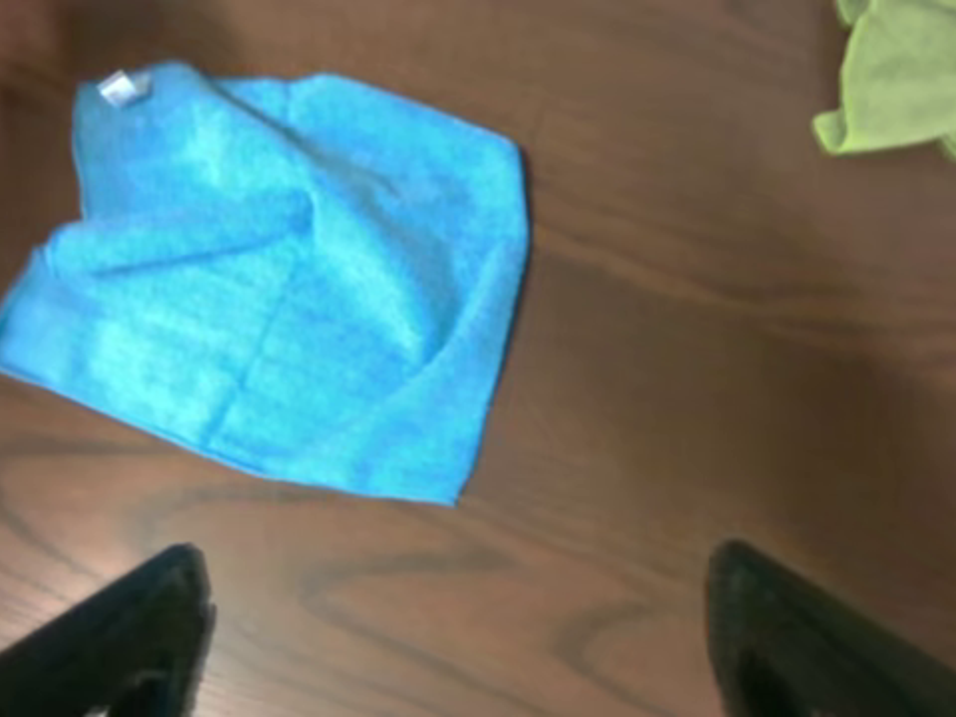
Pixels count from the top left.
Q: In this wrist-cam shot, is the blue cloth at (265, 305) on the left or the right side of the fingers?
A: left
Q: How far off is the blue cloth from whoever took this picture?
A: 38.1 cm
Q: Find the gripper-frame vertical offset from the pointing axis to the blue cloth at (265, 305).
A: down by 6.0 cm
